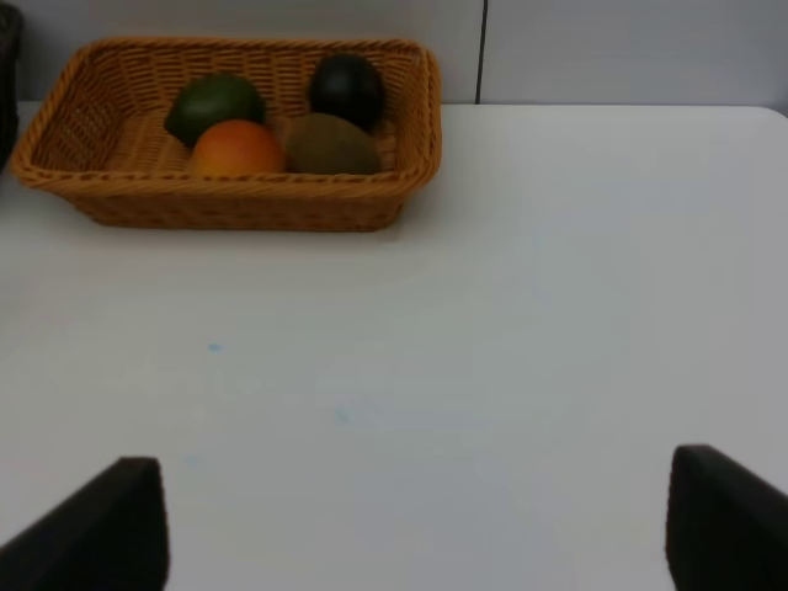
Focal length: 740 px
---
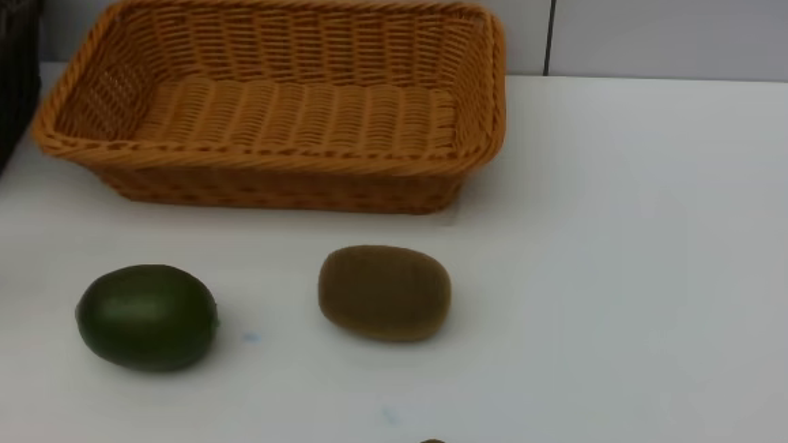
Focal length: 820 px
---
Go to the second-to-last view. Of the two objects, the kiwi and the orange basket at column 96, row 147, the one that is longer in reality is the orange basket.
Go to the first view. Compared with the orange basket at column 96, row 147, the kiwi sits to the right in the photo.
